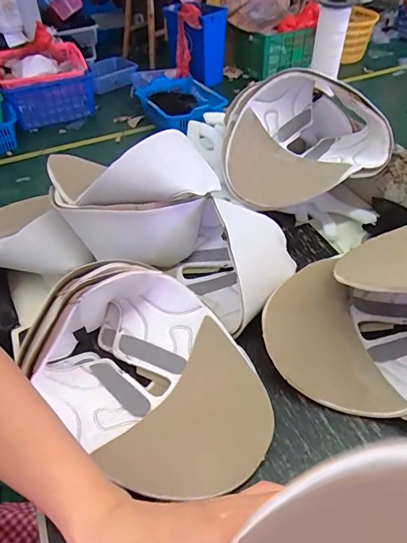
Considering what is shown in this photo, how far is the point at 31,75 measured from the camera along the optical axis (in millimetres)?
2170

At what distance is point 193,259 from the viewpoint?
1.678 ft

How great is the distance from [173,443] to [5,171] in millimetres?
2040

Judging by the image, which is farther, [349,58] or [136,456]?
[349,58]

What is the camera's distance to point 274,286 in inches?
17.20

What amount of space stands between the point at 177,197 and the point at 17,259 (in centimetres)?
19.4

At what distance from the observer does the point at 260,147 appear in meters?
0.557

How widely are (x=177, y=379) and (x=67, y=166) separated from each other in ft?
1.155

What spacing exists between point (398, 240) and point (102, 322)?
0.330 meters

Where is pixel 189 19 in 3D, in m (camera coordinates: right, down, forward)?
(-0.074, -1.352, 2.200)

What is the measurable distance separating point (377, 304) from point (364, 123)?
29.6 centimetres

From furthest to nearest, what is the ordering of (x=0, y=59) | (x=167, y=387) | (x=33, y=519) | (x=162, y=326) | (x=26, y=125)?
(x=26, y=125) > (x=0, y=59) > (x=33, y=519) > (x=162, y=326) > (x=167, y=387)

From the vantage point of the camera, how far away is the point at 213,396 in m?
0.380

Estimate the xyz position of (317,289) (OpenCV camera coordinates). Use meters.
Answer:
(0.121, 0.020, 0.434)

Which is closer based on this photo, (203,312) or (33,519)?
(203,312)

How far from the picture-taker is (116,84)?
103.37 inches

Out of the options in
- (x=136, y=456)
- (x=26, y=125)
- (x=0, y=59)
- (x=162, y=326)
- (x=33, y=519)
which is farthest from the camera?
(x=26, y=125)

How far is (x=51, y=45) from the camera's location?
6.588 feet

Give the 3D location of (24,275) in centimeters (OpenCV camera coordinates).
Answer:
(-21.6, 0.5, 49.3)

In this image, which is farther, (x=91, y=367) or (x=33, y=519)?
(x=33, y=519)

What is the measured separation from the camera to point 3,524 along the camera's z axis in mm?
470

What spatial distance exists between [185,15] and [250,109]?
196.6 cm

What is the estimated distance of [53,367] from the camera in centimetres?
40.5
